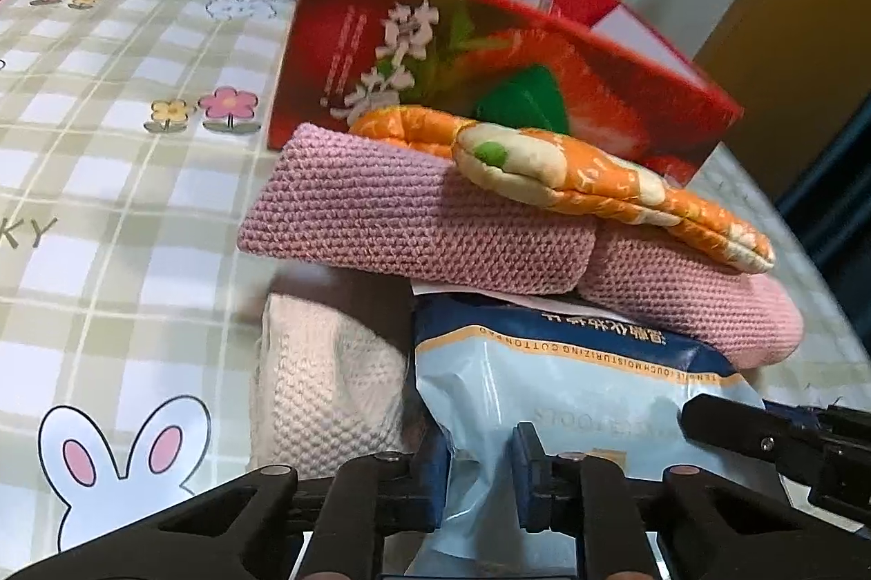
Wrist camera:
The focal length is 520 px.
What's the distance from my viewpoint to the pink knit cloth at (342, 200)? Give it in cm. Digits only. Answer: 17.2
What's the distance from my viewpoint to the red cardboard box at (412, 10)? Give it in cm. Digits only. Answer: 23.4
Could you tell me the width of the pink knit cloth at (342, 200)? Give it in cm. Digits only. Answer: 4.5
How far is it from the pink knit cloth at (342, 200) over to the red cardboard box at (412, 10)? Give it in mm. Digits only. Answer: 133
